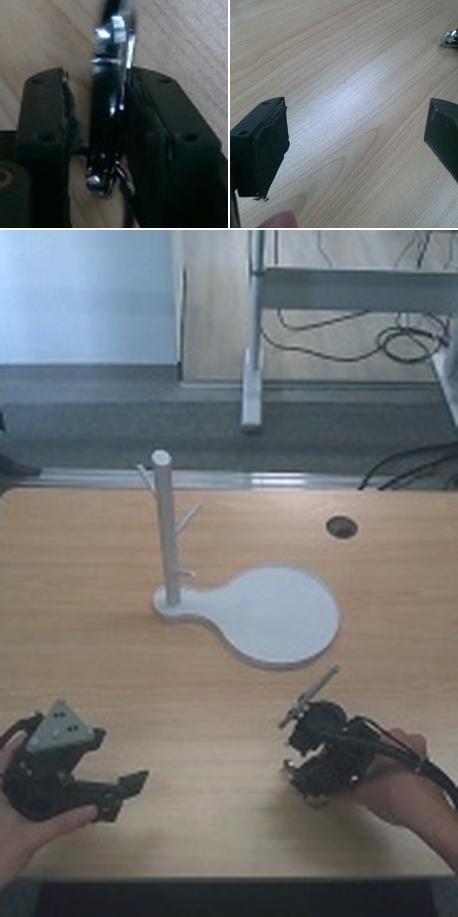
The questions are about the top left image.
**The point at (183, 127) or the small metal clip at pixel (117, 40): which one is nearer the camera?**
point at (183, 127)

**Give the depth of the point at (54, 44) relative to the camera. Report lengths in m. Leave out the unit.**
0.113

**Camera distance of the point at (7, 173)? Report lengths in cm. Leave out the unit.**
6.9

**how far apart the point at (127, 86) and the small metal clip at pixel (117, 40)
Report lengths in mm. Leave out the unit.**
14

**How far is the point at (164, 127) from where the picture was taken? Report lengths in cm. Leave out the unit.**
7.5

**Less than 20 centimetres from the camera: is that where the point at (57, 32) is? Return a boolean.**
true

